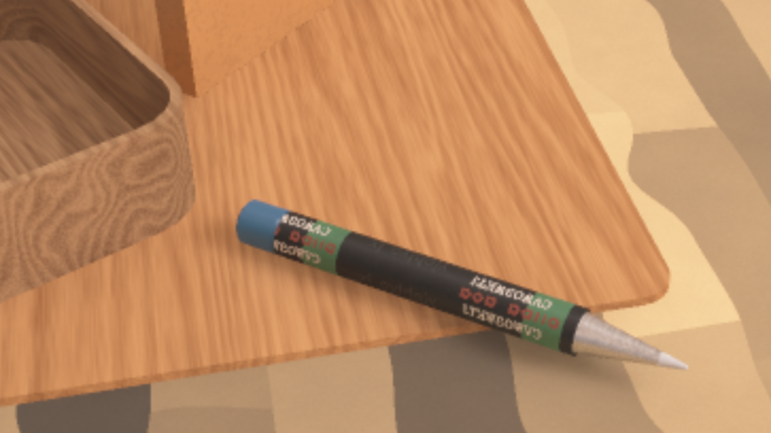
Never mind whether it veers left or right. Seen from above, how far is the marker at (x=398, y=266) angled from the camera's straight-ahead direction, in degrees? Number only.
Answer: 60
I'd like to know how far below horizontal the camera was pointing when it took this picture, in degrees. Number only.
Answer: 38
